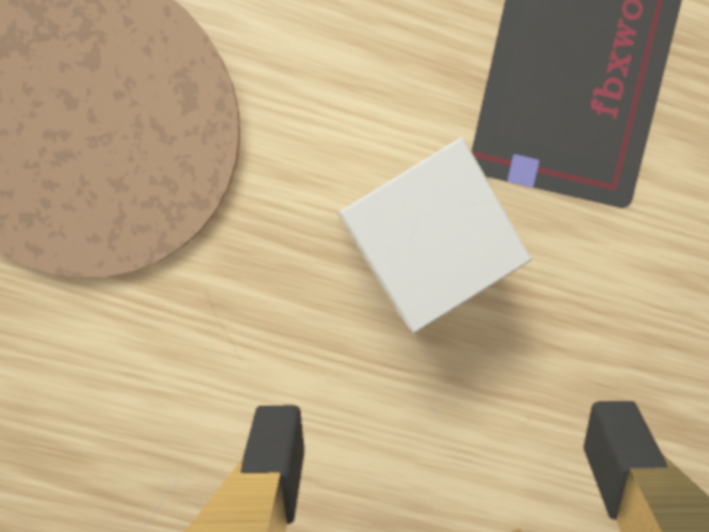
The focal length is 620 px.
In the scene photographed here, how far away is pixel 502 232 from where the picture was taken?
0.513 ft

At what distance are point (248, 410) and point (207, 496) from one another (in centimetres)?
3.0

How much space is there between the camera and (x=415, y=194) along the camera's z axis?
155mm

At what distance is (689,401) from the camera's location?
19.9 centimetres

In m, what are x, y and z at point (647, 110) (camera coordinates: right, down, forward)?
(0.091, -0.048, 0.191)

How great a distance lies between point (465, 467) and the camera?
197mm

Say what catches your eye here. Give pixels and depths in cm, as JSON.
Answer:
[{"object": "cube", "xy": [436, 235], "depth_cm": 15.6}, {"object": "card", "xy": [580, 66], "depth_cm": 18.9}, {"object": "coaster", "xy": [79, 118], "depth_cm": 18.2}]

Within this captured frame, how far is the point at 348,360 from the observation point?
0.635 ft

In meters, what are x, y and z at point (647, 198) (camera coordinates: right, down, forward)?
(0.093, -0.021, 0.194)

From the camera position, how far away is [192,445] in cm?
19.3

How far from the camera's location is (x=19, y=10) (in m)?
0.179

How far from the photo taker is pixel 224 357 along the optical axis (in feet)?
0.630
